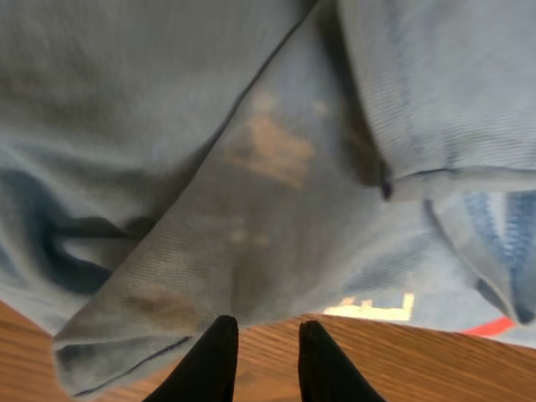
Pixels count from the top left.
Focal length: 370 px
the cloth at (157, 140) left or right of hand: left
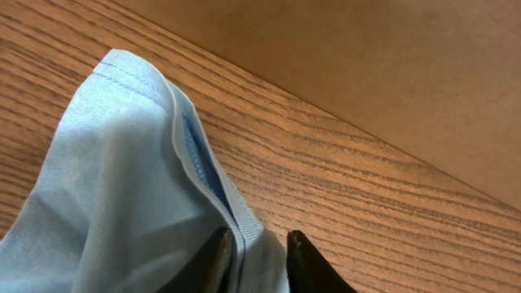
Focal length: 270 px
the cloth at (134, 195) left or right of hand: left
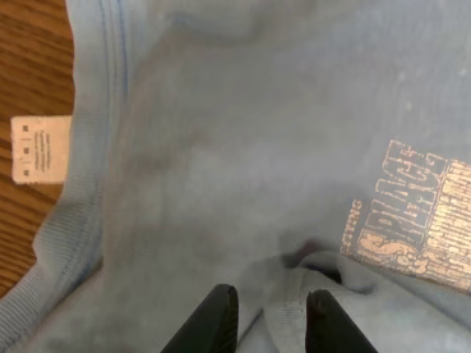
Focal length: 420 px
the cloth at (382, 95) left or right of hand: right
